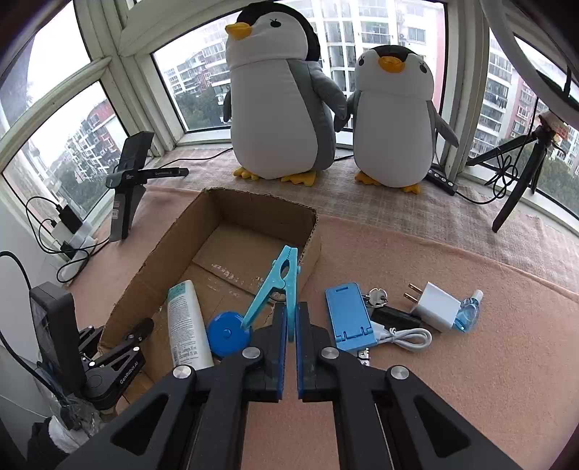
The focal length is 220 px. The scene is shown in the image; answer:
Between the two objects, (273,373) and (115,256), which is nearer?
(273,373)

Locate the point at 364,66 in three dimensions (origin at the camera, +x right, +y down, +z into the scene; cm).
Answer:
(8.9, -22.2, 19.0)

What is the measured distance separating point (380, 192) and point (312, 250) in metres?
0.17

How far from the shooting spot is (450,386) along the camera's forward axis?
0.488 ft

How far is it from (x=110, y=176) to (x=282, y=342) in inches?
17.88

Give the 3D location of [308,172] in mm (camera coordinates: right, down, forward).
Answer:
(28, -125, 345)

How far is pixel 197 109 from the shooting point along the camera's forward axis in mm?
465

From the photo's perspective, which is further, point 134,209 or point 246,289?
point 134,209

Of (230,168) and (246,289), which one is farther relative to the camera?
(230,168)

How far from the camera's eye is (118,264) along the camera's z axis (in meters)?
0.32

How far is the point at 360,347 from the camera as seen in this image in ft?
0.59

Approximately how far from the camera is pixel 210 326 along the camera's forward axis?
215 mm

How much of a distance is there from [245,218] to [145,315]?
18.6 centimetres

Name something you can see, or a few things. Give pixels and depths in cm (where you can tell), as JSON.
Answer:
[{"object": "light-blue plastic clothes peg", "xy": [279, 286], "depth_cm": 12.2}, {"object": "white plug adapter", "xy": [436, 306], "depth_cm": 18.1}, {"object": "blue folding phone stand", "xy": [347, 315], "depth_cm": 20.4}, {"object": "small clear blue bottle", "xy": [469, 313]}, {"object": "white coiled cable", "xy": [407, 338]}, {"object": "open brown cardboard box", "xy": [232, 253], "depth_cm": 28.0}]

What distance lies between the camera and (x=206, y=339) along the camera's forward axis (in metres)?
0.20

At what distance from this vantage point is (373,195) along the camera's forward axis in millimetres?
306

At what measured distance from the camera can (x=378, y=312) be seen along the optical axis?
199mm

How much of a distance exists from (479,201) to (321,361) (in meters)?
0.37
